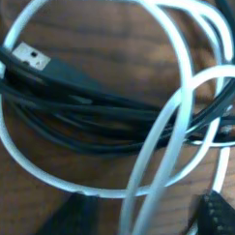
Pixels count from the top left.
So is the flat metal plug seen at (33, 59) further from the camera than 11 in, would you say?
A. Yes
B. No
B
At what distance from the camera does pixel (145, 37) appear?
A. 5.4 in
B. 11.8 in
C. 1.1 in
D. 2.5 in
A
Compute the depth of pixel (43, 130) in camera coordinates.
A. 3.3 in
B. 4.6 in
B
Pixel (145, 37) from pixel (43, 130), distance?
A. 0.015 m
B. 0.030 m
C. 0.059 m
C
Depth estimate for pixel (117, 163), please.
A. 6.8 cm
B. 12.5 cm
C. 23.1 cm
B
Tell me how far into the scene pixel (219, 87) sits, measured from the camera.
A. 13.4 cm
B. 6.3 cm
A
